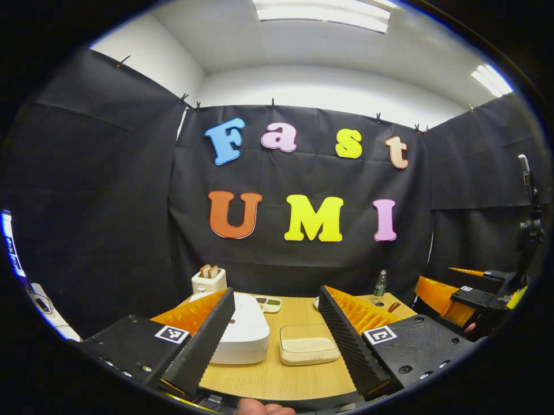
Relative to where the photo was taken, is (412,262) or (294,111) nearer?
(412,262)

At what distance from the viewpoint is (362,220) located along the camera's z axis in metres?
1.01

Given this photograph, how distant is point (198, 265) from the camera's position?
100.2 cm

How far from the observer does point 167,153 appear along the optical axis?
0.94 metres

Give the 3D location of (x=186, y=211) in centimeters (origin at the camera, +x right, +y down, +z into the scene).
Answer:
(-54.1, 2.8, 101.0)

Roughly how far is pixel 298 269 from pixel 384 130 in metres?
1.19

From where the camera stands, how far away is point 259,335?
0.33 meters

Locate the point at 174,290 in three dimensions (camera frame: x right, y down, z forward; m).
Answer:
(-0.655, 0.590, 0.924)

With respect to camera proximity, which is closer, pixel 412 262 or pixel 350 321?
pixel 350 321

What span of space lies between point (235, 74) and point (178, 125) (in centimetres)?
91.1

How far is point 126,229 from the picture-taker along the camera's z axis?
685 millimetres

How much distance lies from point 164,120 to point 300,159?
35.95 inches

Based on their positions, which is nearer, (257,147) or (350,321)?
(350,321)

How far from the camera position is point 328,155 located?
1.05 metres

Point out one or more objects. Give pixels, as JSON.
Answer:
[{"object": "rice cooker", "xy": [241, 331]}]

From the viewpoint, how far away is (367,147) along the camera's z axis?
3.374 ft

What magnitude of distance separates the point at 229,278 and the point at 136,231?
0.61 m

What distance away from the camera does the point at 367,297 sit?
0.81 m
